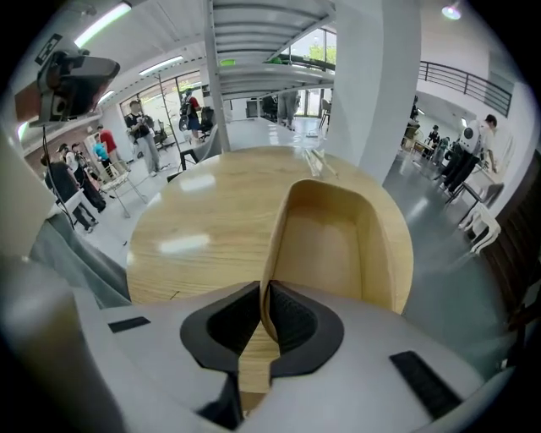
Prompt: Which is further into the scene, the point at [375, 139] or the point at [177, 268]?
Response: the point at [375, 139]

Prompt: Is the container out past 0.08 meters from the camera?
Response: yes

